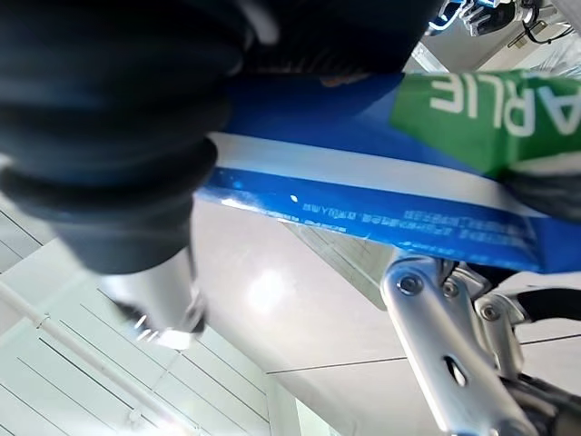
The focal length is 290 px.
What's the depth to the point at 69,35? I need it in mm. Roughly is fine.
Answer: Approximately 43 millimeters.
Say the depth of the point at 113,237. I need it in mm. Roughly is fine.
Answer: Approximately 76 millimeters.
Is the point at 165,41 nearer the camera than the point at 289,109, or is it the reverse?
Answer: The point at 165,41.
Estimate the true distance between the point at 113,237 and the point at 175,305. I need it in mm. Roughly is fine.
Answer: Approximately 47 millimeters.
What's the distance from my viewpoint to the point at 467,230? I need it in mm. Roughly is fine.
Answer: Approximately 91 millimeters.
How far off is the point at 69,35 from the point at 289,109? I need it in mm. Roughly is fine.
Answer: Approximately 51 millimeters.
